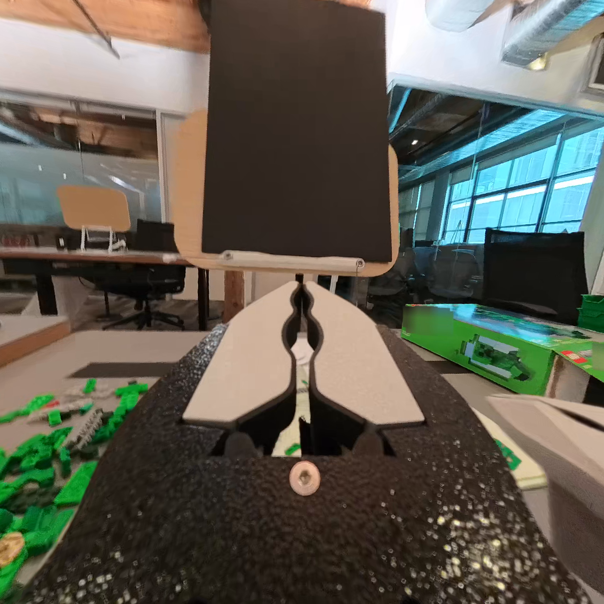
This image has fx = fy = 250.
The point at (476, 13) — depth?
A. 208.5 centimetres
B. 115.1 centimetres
A. 208.5 centimetres
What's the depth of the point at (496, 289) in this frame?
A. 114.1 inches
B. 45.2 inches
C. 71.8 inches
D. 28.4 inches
B. 45.2 inches
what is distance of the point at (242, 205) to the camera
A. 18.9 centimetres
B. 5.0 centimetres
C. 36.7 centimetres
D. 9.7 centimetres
C. 36.7 centimetres
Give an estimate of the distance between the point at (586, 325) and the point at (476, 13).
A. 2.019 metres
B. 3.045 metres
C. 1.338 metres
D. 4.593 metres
B. 3.045 metres
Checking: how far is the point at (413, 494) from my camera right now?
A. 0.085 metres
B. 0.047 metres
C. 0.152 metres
B. 0.047 metres
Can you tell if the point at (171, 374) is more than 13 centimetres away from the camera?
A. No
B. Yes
A. No
